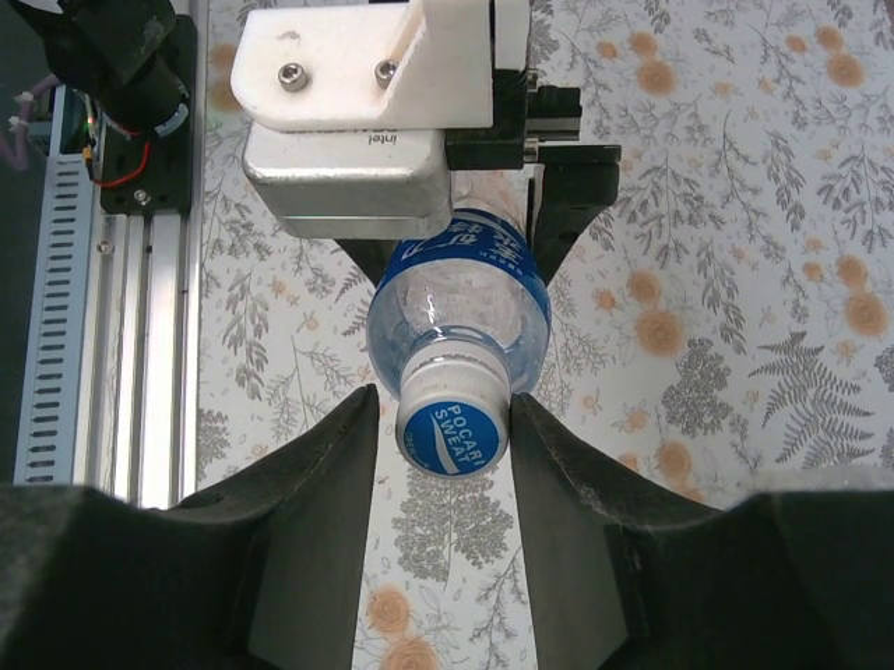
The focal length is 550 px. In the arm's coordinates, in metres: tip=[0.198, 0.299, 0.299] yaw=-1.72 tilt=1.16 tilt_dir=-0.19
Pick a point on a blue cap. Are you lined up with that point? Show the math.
Blue cap: at (450, 416)
Where the gripper would land, going straight down: (443, 403)
Error right in the image ≈ 0.001 m
Error up in the image ≈ -0.006 m
Image right, in the arm's axes = (cos(yaw), sin(yaw)) = (cos(-1.72), sin(-1.72)) = (-0.149, -0.989)
Image up, in the arm's axes = (-sin(yaw), cos(yaw)) = (0.989, -0.149)
Move = error right * image right + error up * image up = 0.001 * (-0.149, -0.989) + (-0.006) * (0.989, -0.149) = (-0.006, 0.000) m
Goal = tip + move = (0.198, 0.299) + (-0.006, 0.000) = (0.192, 0.299) m
Length of the move = sqrt((-0.006)^2 + 0.000^2) = 0.006 m
Lined up (within 0.02 m)? 0.006 < 0.02, so yes
